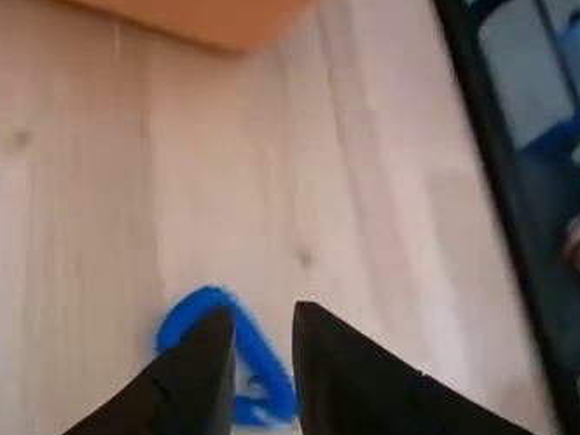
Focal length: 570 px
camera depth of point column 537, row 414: 27.0 cm
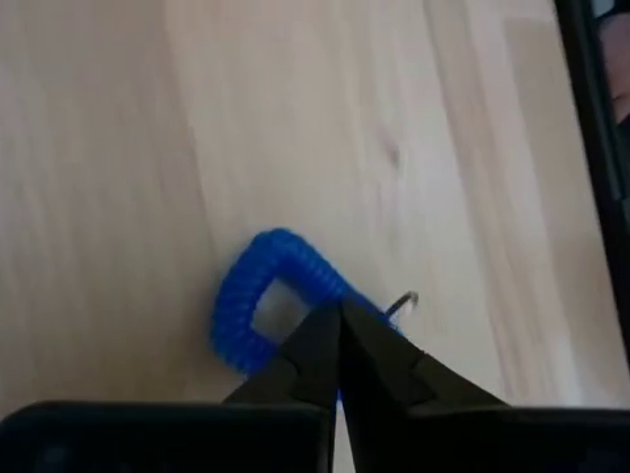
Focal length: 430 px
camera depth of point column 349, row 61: 13.0 cm
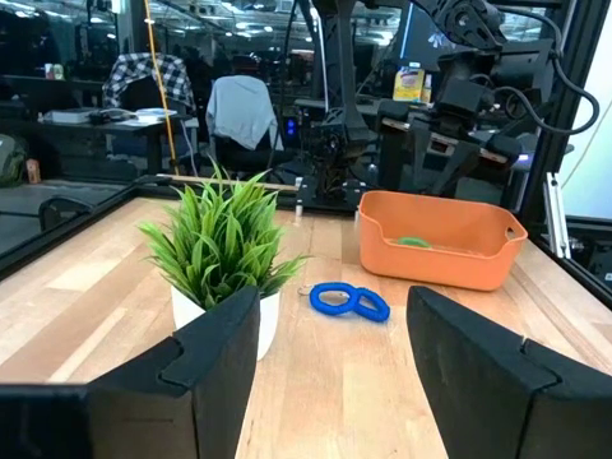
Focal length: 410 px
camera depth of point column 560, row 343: 42.4 cm
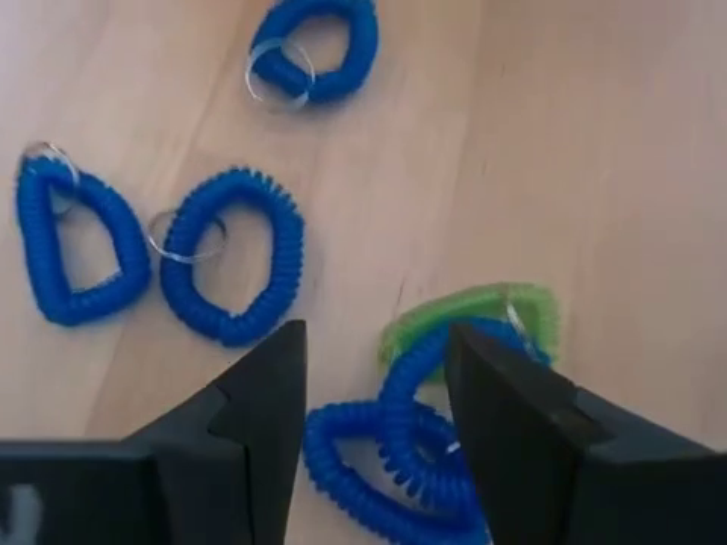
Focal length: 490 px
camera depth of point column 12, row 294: 14.6 cm
